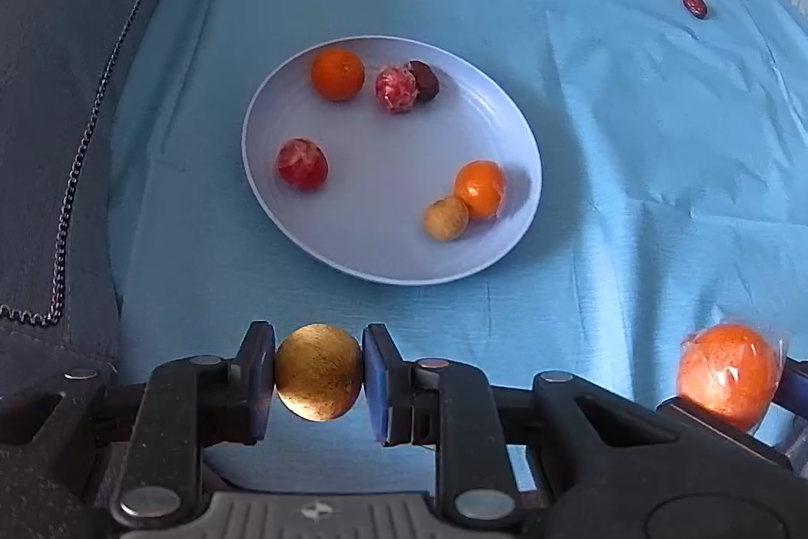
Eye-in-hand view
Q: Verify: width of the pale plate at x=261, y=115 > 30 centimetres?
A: nope
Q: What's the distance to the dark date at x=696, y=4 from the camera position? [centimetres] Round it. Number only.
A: 50
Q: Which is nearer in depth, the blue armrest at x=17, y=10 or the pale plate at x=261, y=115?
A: blue armrest
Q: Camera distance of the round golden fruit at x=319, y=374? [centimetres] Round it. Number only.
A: 13
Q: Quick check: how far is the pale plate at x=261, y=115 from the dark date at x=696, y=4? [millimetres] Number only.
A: 498
